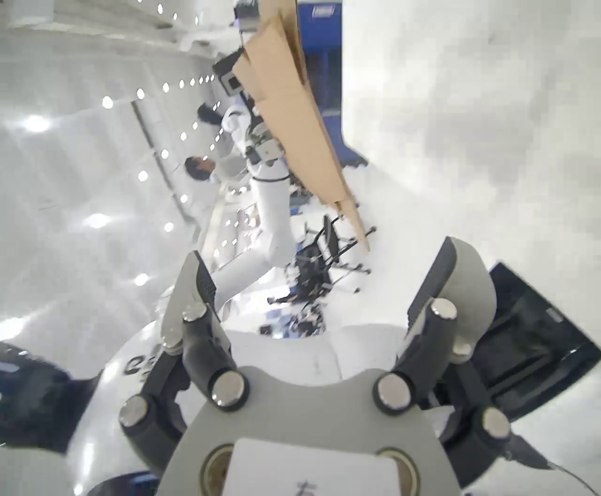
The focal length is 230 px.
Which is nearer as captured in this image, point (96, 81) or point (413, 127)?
point (413, 127)

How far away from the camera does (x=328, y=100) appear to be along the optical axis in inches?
48.08

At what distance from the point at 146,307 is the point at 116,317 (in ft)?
2.122

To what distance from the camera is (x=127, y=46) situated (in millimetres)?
4394

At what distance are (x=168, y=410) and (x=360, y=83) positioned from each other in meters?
0.623

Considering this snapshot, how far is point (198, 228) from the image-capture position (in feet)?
20.100

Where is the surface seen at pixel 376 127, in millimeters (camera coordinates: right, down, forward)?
(132, -225, 475)

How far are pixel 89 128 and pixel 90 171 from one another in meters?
0.777

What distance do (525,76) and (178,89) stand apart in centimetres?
786.6

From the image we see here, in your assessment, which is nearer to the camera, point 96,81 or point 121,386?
point 121,386

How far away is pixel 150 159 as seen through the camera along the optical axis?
481.3 centimetres

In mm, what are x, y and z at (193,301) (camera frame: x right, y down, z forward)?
(-48, 27, 86)

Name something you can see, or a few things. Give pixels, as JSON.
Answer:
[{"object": "carton", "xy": [301, 122]}]

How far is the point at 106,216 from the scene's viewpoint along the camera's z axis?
144.38 inches

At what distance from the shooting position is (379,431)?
0.163 ft

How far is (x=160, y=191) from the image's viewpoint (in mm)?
4995

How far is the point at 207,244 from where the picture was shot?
6.027 m
